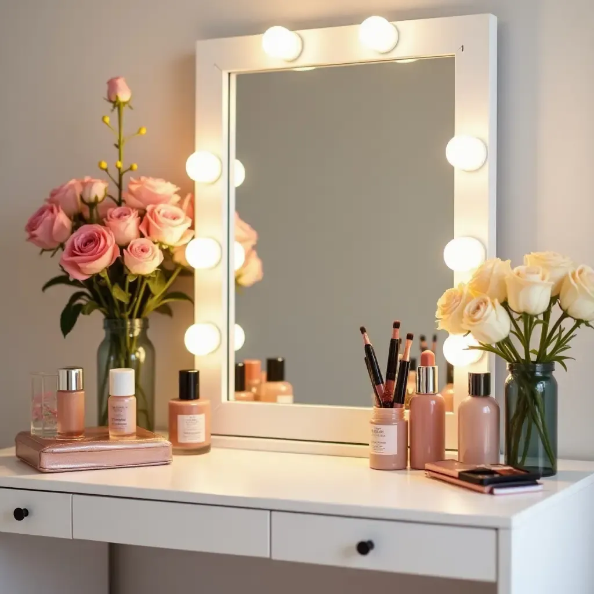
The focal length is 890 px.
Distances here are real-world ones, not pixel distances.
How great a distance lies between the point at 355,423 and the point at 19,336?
838 millimetres

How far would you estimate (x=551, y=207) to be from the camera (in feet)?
5.29

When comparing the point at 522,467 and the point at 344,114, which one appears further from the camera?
the point at 344,114

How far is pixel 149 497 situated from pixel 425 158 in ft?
2.59

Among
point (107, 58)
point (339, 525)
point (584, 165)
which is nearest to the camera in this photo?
point (339, 525)

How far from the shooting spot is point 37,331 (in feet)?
6.61

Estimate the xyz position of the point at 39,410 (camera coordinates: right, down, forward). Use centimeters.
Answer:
(-48, 21, 165)

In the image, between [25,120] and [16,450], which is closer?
[16,450]

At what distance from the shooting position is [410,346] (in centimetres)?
164

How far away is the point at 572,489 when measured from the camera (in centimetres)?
139

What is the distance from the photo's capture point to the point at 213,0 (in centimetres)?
185

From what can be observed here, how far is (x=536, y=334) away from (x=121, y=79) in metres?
0.94

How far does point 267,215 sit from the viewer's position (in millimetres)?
1786

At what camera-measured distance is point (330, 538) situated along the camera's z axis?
1.29 metres

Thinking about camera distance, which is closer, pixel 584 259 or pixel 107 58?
pixel 584 259

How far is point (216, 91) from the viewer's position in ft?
5.85

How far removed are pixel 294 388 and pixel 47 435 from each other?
47 centimetres

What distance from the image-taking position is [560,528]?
4.57ft

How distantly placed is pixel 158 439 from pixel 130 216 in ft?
1.41

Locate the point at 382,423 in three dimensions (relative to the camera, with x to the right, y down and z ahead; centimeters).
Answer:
(15, 22, 151)

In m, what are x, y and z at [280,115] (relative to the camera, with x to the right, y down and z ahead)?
(-0.03, -0.36, 1.77)

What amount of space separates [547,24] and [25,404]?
4.48 ft

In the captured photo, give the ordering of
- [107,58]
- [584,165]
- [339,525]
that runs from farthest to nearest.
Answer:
[107,58], [584,165], [339,525]
